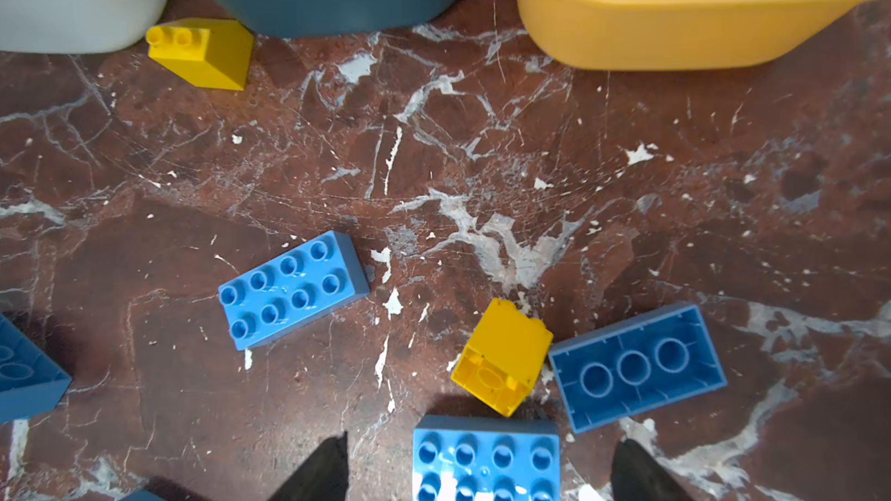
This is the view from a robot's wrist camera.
Hooking the studded blue brick seen at (639, 363) and towing it leftward across the picture would take it which way, toward the centre or away from the centre?
toward the centre
Suppose the yellow lego seen at (504, 353) is moved to where the studded blue brick seen at (639, 363) now sits. Which way does it go in the image, left or right?
right
